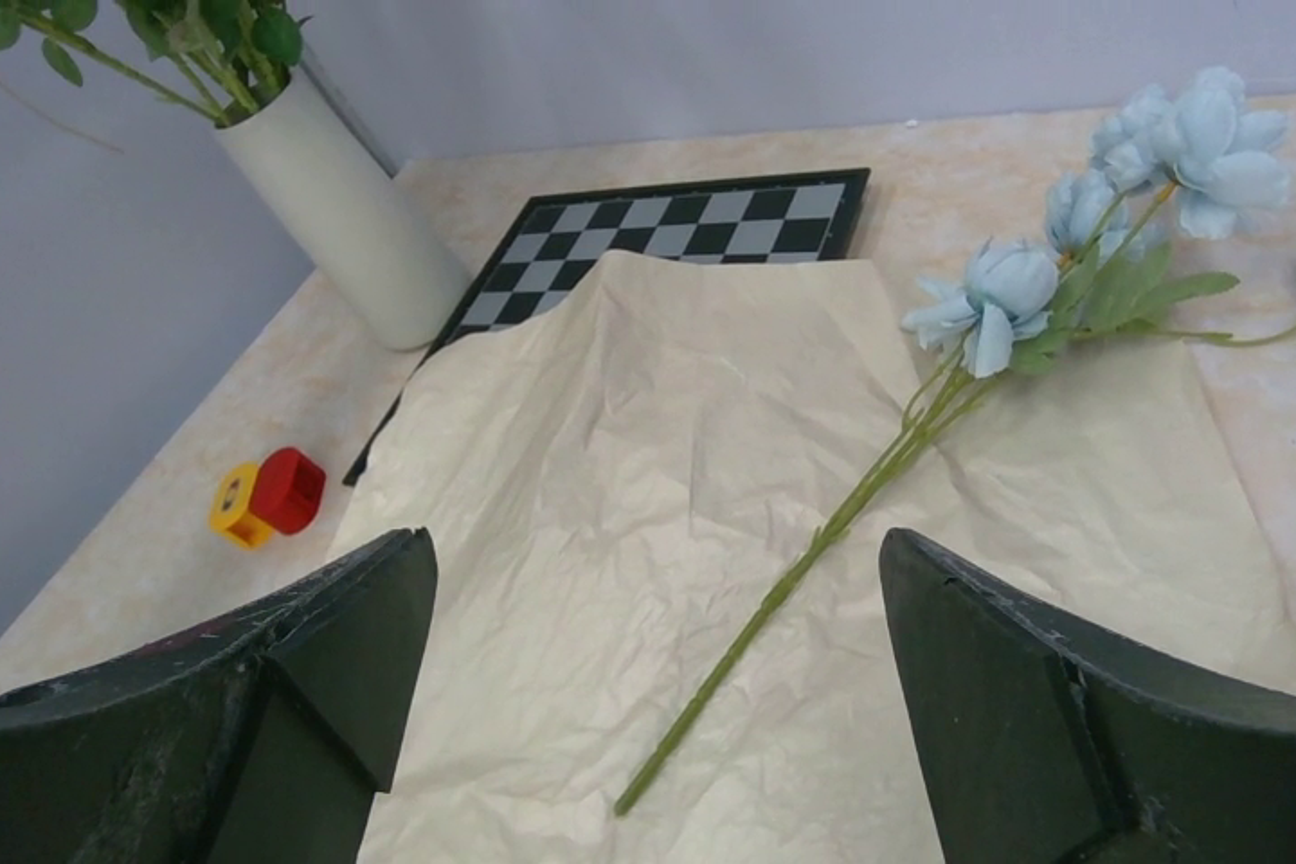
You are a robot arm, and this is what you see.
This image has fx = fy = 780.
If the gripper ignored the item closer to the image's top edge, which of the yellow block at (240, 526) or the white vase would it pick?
The yellow block.
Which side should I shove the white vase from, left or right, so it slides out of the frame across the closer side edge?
Right.
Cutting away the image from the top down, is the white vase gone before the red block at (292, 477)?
Yes.
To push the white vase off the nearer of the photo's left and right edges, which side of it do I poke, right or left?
Right.
